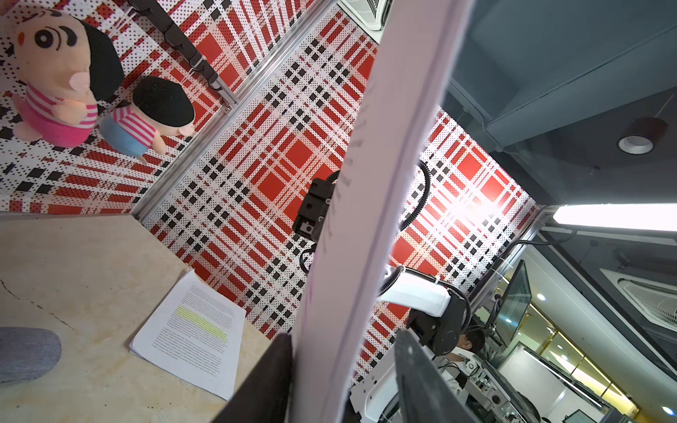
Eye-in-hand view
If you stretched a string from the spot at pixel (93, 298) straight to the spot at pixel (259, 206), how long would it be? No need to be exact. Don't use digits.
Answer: Forty-five centimetres
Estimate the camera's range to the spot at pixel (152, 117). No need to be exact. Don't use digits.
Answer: Forty-nine centimetres
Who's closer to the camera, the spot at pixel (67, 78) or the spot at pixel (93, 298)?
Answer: The spot at pixel (67, 78)
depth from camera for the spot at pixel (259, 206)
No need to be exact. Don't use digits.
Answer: Eighty-two centimetres
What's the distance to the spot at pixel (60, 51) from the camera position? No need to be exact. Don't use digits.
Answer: Thirty centimetres
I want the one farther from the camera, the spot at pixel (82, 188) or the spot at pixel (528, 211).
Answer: The spot at pixel (528, 211)
